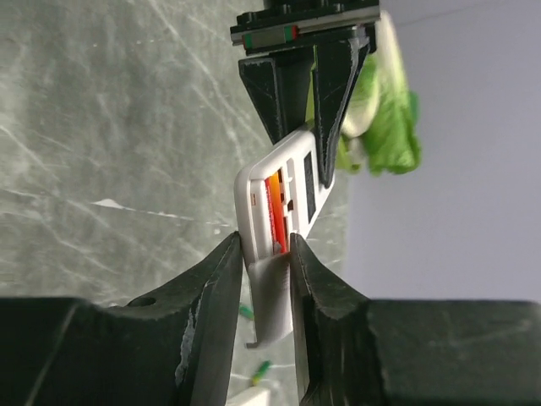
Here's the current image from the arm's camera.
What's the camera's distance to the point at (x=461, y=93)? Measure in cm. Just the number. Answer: 72.2
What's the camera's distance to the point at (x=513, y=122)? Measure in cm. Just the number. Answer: 66.3
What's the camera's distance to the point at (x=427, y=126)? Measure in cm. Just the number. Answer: 74.9
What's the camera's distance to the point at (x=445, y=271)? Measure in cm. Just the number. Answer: 68.4
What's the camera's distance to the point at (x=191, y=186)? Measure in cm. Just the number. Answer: 35.5
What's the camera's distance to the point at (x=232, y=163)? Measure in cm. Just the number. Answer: 41.4
